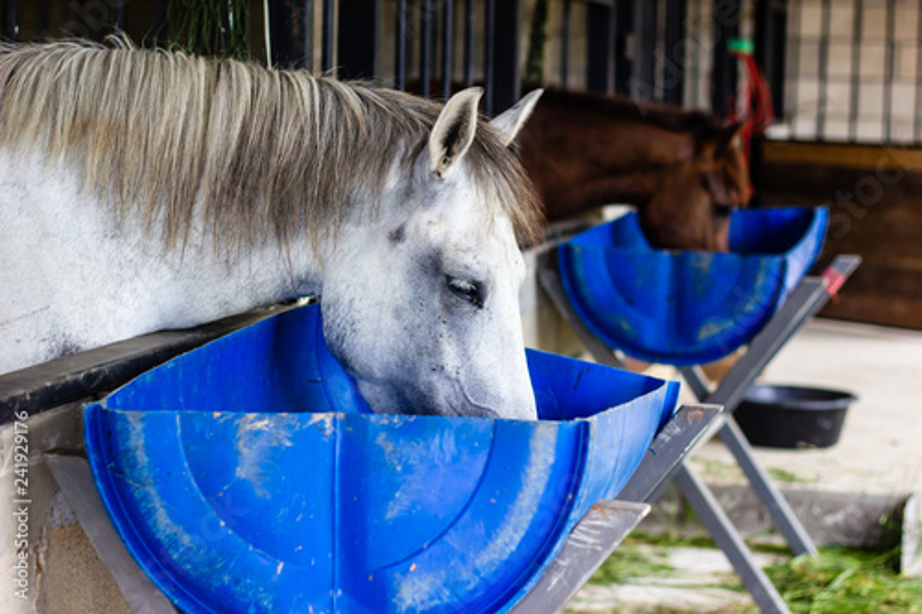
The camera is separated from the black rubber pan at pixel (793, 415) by 4.84 meters.
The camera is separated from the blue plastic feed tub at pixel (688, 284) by 3.95 meters.
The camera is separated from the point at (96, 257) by 2.92 meters.
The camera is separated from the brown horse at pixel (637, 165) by 4.83 meters.
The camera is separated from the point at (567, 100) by 4.91 meters.
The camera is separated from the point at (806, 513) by 4.53 meters.
